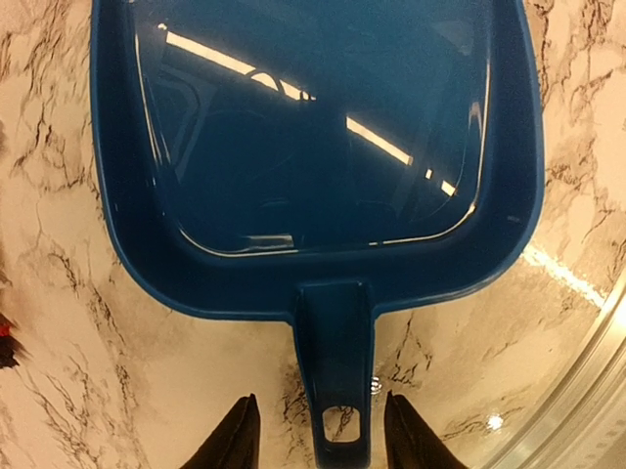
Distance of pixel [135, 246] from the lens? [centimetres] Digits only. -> 8.0
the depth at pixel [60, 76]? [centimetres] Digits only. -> 8.4
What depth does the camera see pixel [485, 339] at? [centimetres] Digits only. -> 10.8
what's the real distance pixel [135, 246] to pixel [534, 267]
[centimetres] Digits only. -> 12.8
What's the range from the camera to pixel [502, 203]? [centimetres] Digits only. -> 8.6
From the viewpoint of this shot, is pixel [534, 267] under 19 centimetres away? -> yes
